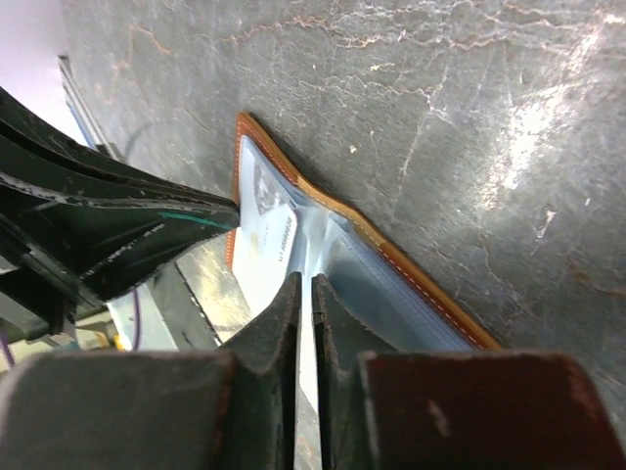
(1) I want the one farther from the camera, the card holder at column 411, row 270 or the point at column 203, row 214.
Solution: the point at column 203, row 214
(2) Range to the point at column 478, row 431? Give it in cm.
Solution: roughly 3.0 cm
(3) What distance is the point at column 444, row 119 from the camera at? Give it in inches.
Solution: roughly 4.0 in
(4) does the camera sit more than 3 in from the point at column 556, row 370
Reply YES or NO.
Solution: NO
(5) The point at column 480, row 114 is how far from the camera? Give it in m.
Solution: roughly 0.095 m
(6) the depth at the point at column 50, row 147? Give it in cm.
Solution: roughly 15.3 cm
